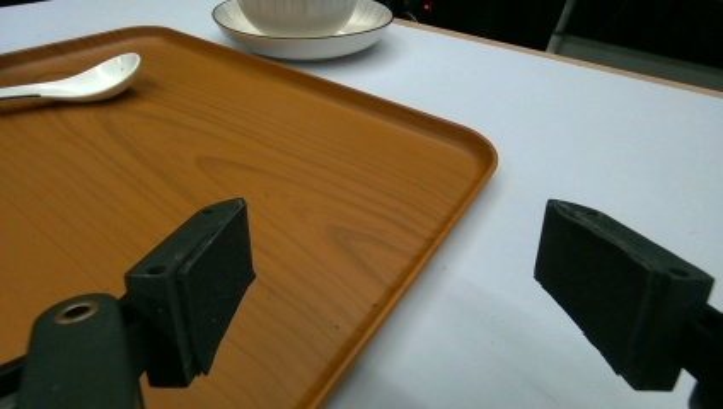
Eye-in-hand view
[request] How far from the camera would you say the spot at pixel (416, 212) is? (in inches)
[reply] 7.6 in
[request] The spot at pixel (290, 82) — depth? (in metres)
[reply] 0.298 m
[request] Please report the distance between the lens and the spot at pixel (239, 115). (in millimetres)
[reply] 261 mm
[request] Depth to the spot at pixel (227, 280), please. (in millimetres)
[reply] 81 mm
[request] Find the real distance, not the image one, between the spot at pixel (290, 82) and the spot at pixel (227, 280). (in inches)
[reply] 9.8 in
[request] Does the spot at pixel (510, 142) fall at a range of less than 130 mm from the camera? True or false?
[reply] False
